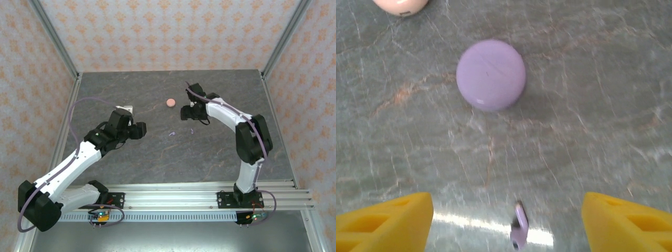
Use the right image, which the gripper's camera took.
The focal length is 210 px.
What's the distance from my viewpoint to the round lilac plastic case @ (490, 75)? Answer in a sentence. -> It's 139 millimetres away.
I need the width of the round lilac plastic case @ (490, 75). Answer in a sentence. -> It's about 48 millimetres across.
